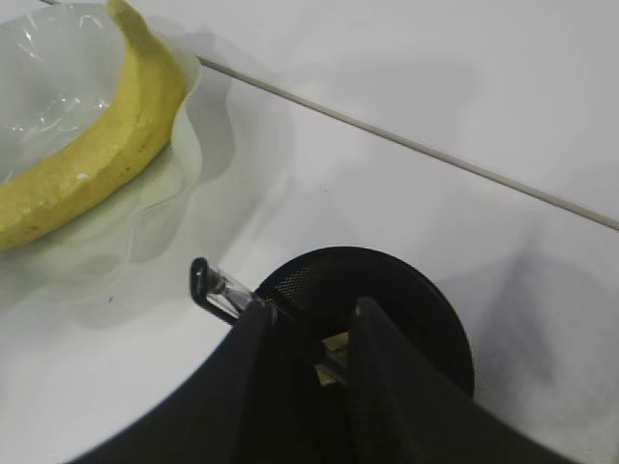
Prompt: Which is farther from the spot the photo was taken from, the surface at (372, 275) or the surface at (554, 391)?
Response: The surface at (554, 391)

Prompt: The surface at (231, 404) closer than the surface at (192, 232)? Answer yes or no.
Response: Yes

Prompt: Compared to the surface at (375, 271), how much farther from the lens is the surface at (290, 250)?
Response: 11.6 cm

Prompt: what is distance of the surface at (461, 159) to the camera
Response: 29.2 cm

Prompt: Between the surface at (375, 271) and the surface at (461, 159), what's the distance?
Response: 14.6 cm

